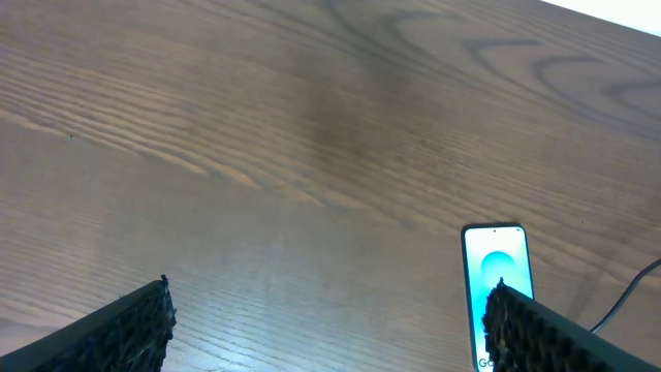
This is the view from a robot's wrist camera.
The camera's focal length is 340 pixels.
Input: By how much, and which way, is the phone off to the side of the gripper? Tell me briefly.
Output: 18.3 centimetres right or so.
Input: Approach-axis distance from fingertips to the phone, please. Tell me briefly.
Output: About 24.3 centimetres, forward only.
